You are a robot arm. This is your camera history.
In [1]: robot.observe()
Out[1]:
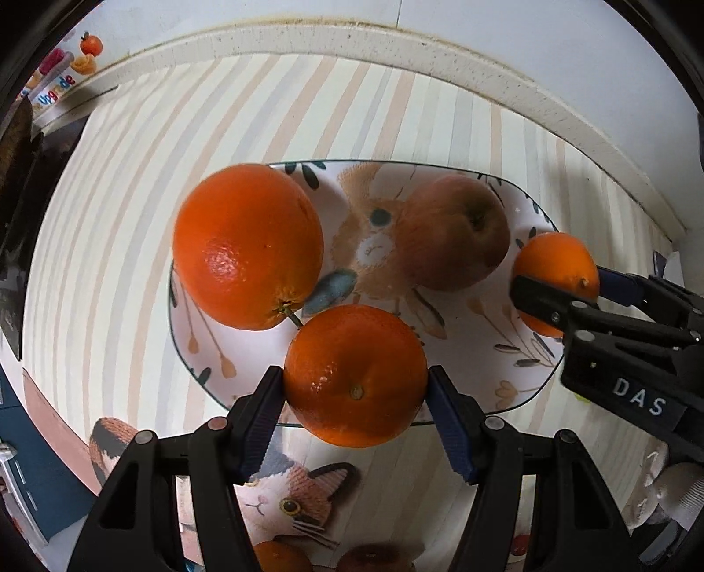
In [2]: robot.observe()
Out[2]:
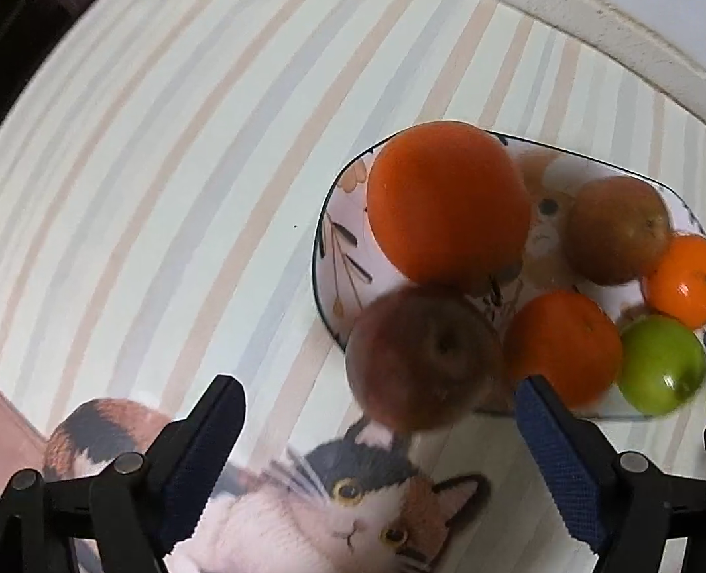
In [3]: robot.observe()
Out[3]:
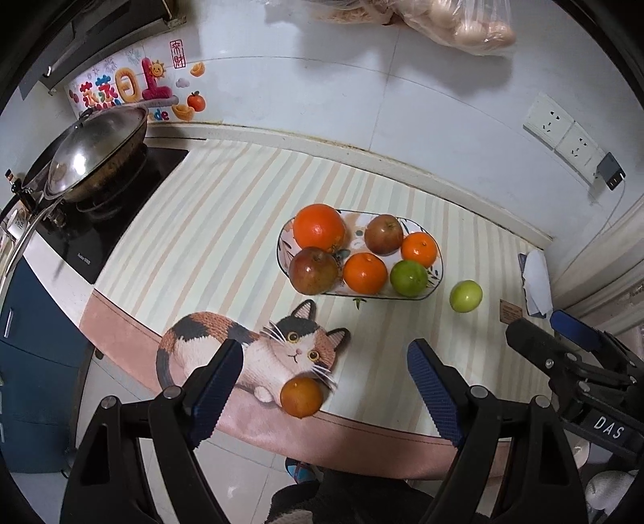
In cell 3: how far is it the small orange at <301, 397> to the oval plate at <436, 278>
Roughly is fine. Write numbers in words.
eleven inches
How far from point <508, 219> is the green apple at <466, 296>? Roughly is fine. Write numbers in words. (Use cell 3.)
twelve inches
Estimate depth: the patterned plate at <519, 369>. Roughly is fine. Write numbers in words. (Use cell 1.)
six inches
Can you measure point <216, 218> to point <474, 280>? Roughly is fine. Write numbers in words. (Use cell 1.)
five inches
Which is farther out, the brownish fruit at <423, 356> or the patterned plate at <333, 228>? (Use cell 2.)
the patterned plate
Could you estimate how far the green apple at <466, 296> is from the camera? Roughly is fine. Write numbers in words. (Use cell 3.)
fourteen inches
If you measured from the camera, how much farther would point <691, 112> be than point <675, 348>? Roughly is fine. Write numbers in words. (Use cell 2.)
four inches
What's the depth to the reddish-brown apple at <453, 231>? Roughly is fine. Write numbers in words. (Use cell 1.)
four inches
